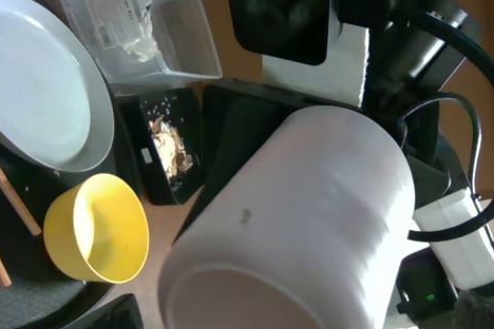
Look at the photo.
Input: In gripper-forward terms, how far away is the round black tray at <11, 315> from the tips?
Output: about 13.8 centimetres
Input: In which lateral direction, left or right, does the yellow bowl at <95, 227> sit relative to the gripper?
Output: left
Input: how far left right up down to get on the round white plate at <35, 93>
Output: left: 28.0 centimetres, then up: 0.5 centimetres
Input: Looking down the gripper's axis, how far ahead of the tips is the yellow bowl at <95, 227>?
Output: about 26.9 centimetres
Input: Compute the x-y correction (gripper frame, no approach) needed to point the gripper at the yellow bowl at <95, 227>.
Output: left: 24.0 centimetres, then down: 14.4 centimetres
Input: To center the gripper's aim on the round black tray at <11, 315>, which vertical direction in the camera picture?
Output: down
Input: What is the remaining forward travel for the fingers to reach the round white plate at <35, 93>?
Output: about 29.6 centimetres
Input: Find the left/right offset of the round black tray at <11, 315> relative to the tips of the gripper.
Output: left: 24.3 centimetres
